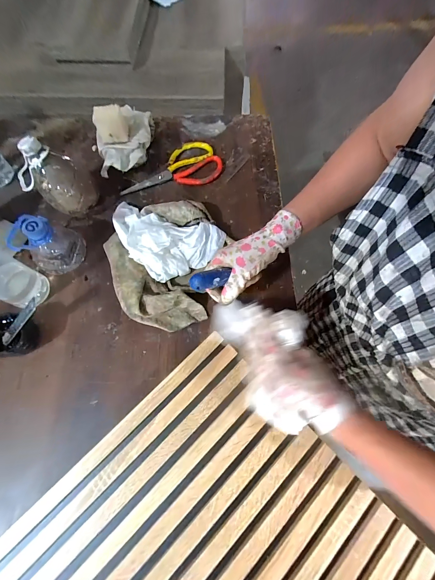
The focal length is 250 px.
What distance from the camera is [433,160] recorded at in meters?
0.176

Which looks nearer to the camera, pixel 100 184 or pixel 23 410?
pixel 23 410

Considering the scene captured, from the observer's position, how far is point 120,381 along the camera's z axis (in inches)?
15.32

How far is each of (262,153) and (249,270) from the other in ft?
1.111

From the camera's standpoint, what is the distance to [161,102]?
715 millimetres

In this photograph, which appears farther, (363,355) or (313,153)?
(313,153)

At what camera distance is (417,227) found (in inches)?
7.45

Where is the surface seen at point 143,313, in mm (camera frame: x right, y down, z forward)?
(-117, 36, 399)

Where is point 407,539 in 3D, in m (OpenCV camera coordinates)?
(0.233, 0.305, 0.309)

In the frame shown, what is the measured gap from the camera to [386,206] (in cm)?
21.7

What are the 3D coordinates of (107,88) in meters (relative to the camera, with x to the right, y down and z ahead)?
(-0.304, -0.555, 0.697)

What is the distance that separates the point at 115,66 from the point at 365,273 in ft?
2.957

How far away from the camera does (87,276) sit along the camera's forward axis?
439 mm

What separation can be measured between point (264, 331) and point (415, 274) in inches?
7.00

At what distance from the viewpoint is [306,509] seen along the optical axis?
31.6cm

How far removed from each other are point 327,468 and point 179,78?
1.018m

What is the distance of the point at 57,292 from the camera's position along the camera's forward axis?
1.421ft

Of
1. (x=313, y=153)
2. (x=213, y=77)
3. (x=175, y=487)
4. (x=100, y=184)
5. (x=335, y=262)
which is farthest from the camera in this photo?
(x=313, y=153)

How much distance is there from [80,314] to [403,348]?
1.447ft

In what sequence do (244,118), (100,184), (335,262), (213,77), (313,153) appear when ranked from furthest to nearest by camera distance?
(313,153) > (213,77) > (244,118) > (100,184) > (335,262)

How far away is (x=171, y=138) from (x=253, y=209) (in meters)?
0.251

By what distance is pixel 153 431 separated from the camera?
346 millimetres

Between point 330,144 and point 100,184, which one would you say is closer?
point 100,184
